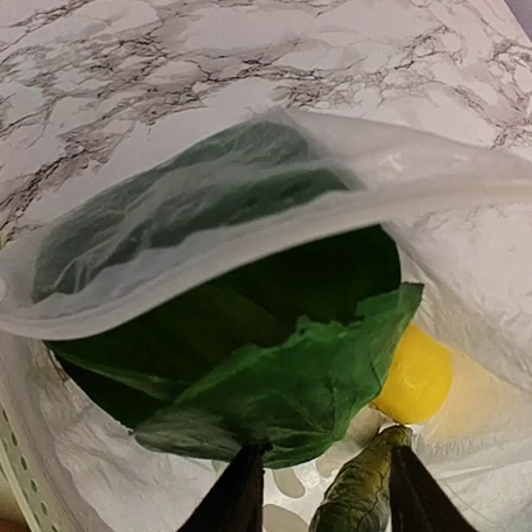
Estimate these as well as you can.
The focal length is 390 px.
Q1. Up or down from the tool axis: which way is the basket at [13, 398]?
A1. Down.

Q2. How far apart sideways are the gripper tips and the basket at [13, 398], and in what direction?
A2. Left by 18.4 centimeters.

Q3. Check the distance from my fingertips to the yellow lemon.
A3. 16.2 centimeters.

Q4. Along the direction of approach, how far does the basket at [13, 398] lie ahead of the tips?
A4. 6.1 centimeters.

